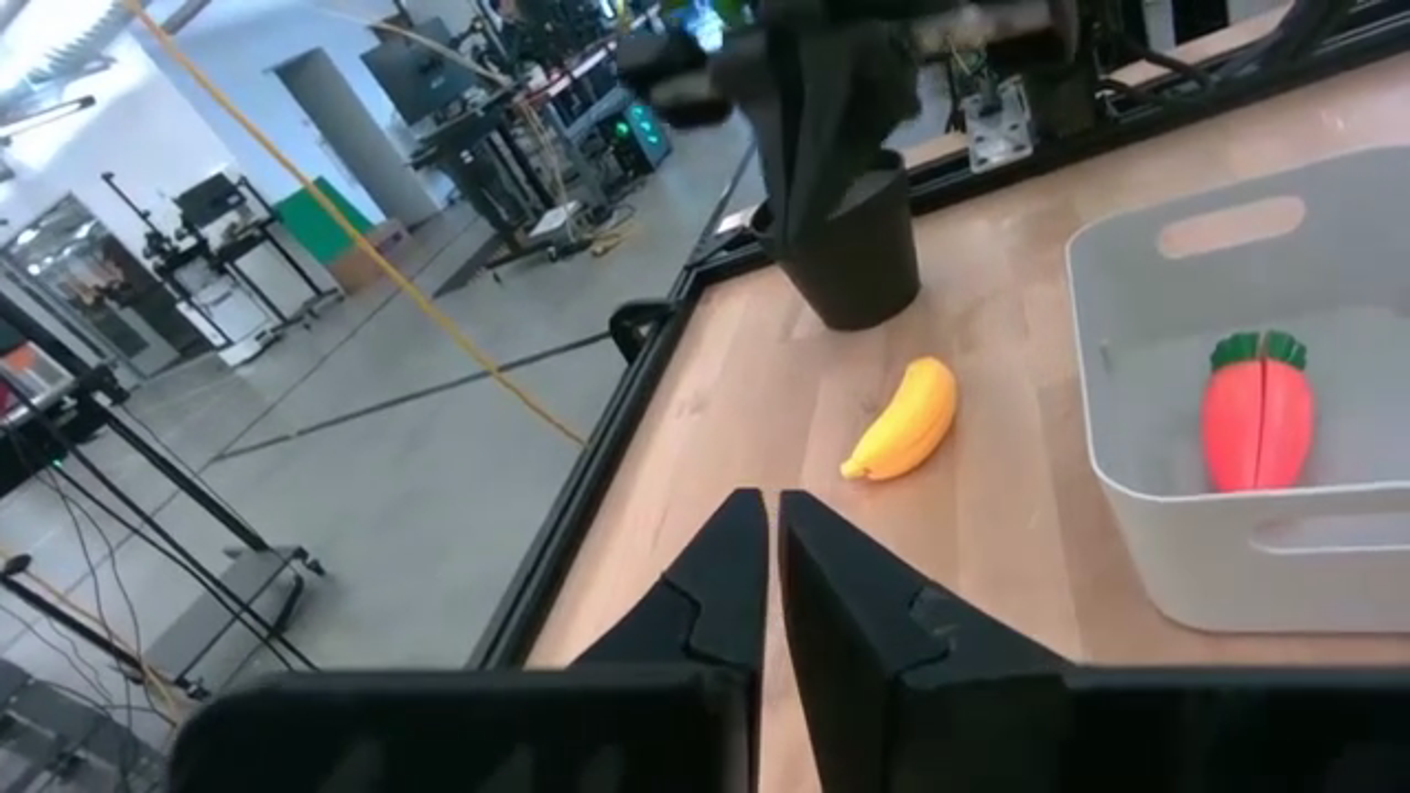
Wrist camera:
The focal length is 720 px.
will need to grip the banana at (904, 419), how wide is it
3.6 centimetres

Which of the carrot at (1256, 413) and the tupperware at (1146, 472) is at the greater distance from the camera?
the tupperware

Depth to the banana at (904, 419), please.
39.6 centimetres

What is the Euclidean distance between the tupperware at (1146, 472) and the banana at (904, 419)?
11.9 centimetres

